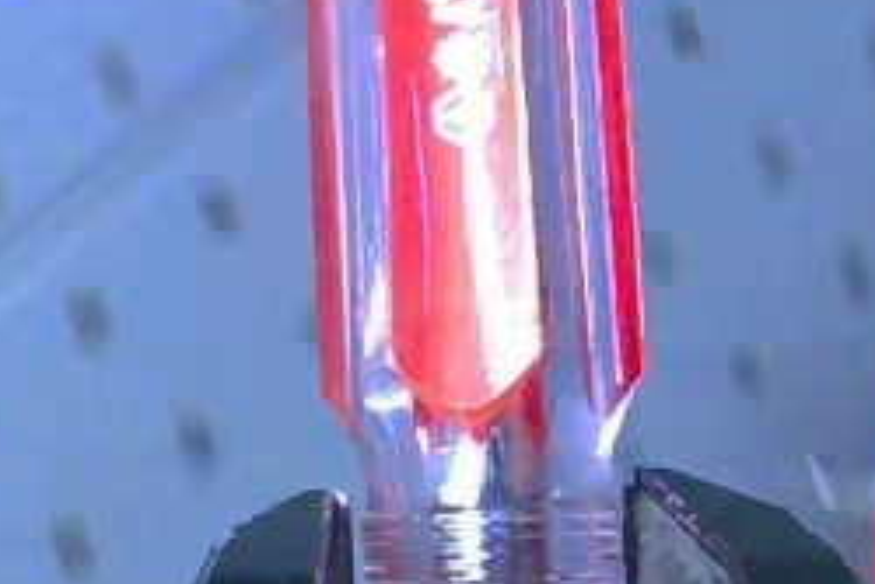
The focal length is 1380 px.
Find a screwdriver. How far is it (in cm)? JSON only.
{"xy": [470, 68], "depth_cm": 10.4}
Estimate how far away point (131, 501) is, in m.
0.22
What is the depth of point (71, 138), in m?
0.21
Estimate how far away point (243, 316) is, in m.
0.22
